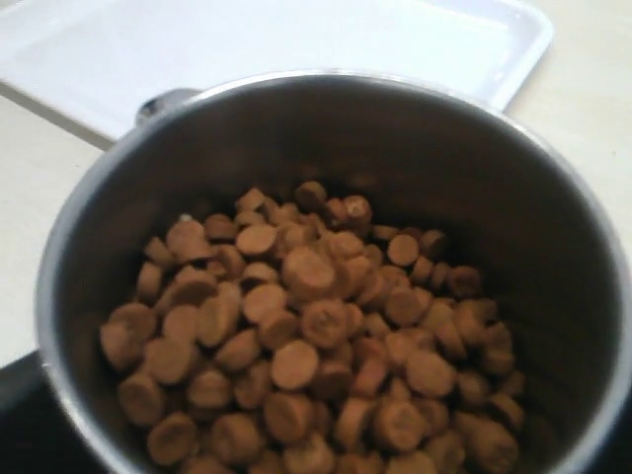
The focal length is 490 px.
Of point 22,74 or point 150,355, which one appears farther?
point 22,74

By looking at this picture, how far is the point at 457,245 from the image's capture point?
124mm

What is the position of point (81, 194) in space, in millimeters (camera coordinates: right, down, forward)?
(-42, -4, 89)

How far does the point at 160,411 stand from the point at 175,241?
3.7 cm

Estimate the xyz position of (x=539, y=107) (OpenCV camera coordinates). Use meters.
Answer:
(0.098, -0.048, 0.214)

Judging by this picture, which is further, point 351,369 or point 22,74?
point 22,74

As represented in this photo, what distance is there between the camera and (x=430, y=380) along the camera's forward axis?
90 millimetres

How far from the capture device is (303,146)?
4.72 inches

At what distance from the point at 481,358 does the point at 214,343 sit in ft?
0.181

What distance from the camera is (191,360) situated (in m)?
0.084

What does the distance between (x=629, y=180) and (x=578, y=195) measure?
0.121m

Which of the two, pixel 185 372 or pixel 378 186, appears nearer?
pixel 185 372

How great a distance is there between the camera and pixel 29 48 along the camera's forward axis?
0.249 meters

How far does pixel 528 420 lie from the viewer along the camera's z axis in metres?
0.096

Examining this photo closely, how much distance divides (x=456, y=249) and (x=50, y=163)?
163mm

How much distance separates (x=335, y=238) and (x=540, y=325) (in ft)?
0.156

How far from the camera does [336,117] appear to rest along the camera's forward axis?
0.114m

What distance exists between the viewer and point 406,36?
253 mm

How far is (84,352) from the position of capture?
8.2 cm

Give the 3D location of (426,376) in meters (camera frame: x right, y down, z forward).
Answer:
(0.021, 0.029, 0.090)

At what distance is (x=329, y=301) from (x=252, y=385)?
0.019 metres

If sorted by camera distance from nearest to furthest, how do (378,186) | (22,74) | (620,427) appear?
1. (620,427)
2. (378,186)
3. (22,74)

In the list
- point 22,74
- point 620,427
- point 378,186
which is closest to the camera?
point 620,427
